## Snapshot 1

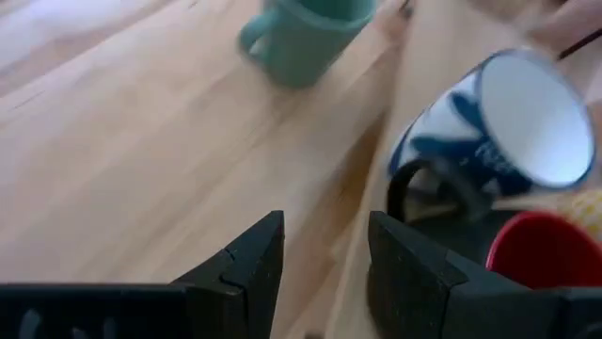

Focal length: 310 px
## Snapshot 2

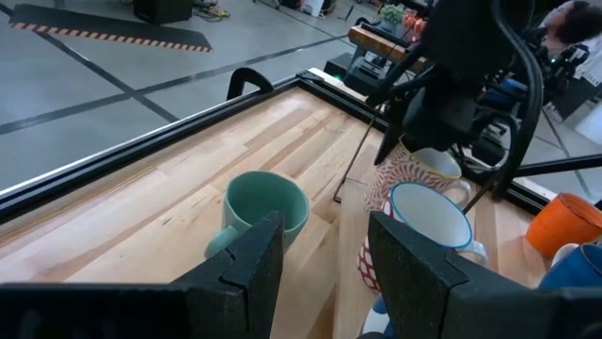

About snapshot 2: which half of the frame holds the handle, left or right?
right

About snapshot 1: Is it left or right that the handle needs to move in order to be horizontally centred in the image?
left

